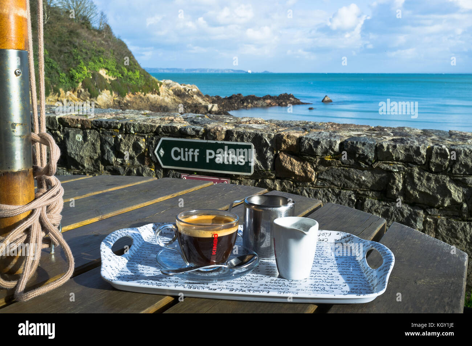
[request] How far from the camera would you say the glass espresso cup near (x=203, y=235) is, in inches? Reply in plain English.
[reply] Approximately 29.7 in.
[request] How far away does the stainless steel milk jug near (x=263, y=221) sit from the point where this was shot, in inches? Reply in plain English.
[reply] Estimated at 32.4 in.
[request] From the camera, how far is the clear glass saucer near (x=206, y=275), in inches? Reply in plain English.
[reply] Depth: 30.0 in.
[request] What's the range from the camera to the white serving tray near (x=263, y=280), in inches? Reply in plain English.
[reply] About 30.0 in.
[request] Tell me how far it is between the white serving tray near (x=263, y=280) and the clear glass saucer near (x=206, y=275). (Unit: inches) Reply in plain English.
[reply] That's roughly 3.0 in.
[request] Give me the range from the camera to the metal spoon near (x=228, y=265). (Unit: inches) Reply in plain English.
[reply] I'd estimate 30.7 in.
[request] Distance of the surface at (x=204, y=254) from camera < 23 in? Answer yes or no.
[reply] No.
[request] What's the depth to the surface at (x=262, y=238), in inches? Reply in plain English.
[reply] Estimated at 32.7 in.
